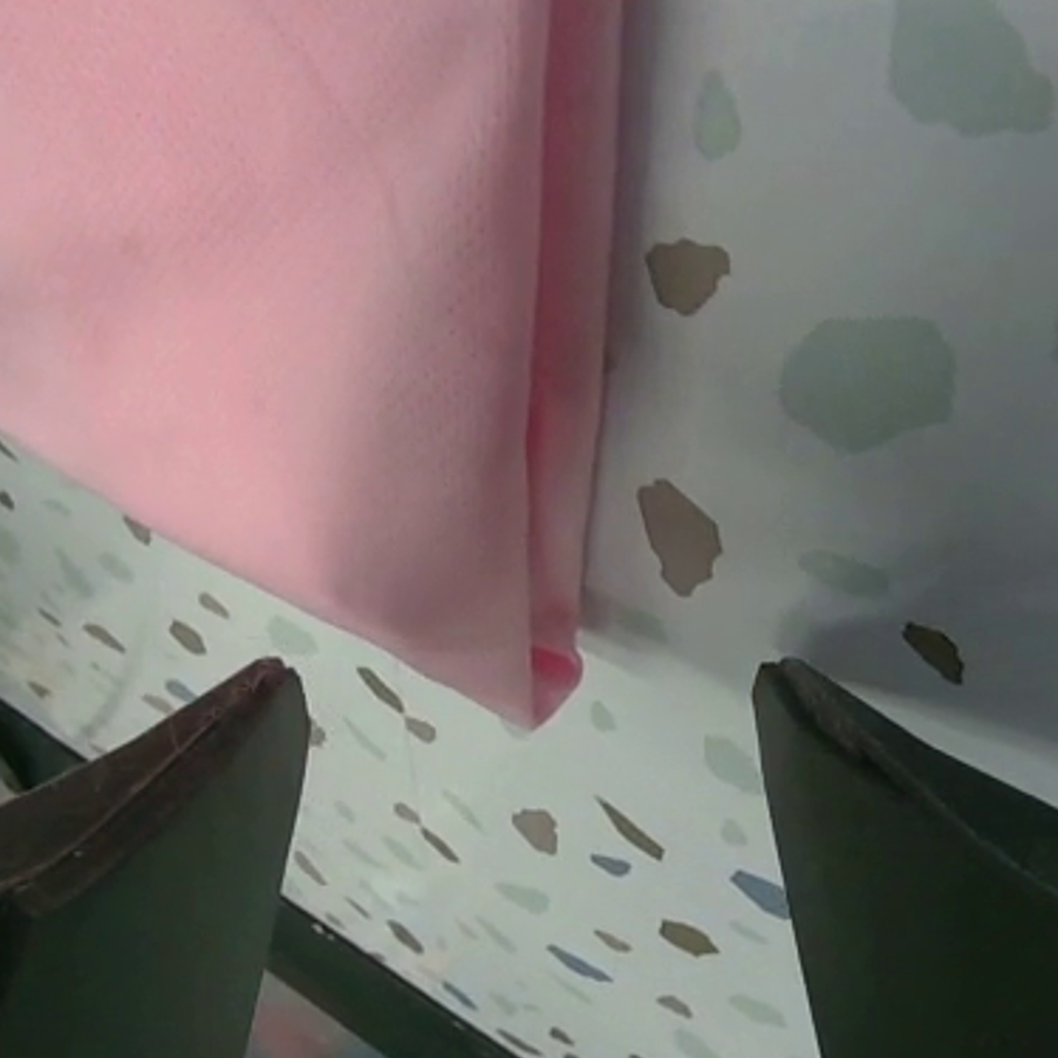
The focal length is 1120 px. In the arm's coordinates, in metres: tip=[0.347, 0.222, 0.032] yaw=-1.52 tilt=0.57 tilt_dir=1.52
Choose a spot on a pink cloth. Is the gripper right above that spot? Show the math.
Pink cloth: at (190, 154)
Where the gripper would land: (596, 586)
Gap right in the image ≈ -0.050 m
Gap up in the image ≈ 0.058 m
Image right, in the arm's axes = (cos(yaw), sin(yaw)) = (cos(-1.52), sin(-1.52)) = (0.051, -0.999)
Image up, in the arm's axes = (-sin(yaw), cos(yaw)) = (0.999, 0.051)
Move = gap right * image right + gap up * image up = -0.050 * (0.051, -0.999) + 0.058 * (0.999, 0.051) = (0.055, 0.053) m
Goal = tip + move = (0.347, 0.222) + (0.055, 0.053) = (0.402, 0.275) m
Length of the move = sqrt(0.055^2 + 0.053^2) = 0.076 m
Lined up (within 0.02 m)? 0.076 >= 0.02, so no
